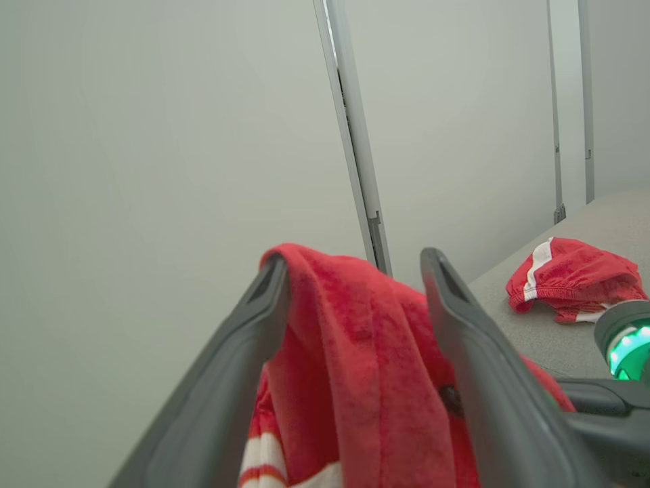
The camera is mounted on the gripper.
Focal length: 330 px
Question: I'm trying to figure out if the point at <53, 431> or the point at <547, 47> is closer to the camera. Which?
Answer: The point at <53, 431>

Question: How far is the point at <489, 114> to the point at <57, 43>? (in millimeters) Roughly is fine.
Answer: About 1077 millimetres

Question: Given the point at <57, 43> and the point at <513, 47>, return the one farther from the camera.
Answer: The point at <513, 47>

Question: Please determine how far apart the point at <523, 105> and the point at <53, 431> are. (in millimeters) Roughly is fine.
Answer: About 1510 millimetres

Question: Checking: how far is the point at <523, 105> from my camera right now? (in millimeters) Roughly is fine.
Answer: About 1128 millimetres

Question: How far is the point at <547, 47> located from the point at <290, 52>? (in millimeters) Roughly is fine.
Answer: About 1154 millimetres

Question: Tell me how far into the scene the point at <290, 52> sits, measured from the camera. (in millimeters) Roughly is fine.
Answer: About 652 millimetres

